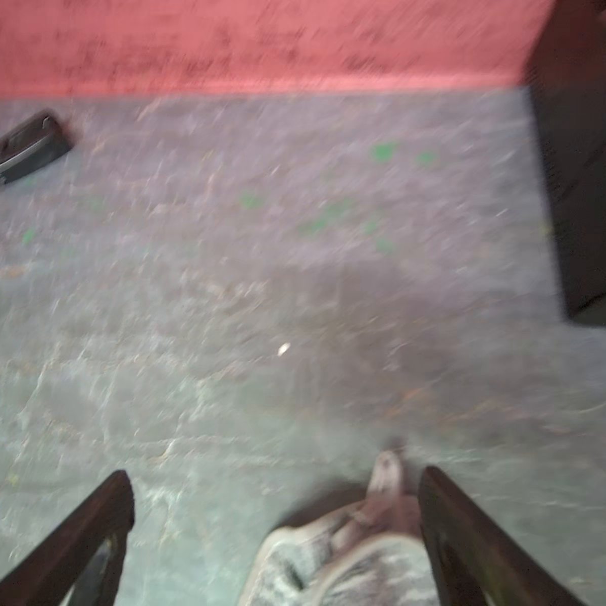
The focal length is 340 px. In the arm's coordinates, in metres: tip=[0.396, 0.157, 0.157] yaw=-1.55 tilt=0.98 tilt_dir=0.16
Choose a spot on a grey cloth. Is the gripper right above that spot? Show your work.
Grey cloth: at (345, 551)
Going straight down, the gripper lands at: (319, 497)
Offset right in the image ≈ 0.016 m
Offset up in the image ≈ -0.023 m
Image right, in the arm's axes = (cos(yaw), sin(yaw)) = (cos(-1.55), sin(-1.55)) = (0.021, -1.000)
Image up, in the arm's axes = (-sin(yaw), cos(yaw)) = (1.000, 0.021)
Move = offset right × image right + offset up × image up = 0.016 × (0.021, -1.000) + (-0.023) × (1.000, 0.021) = (-0.023, -0.016) m
Target = tip + move = (0.396, 0.157) + (-0.023, -0.016) = (0.373, 0.141) m
Distance to move = √((-0.023)² + (-0.016)²) = 0.028 m
Lined up (within 0.02 m)? 0.028 ≥ 0.02, so no
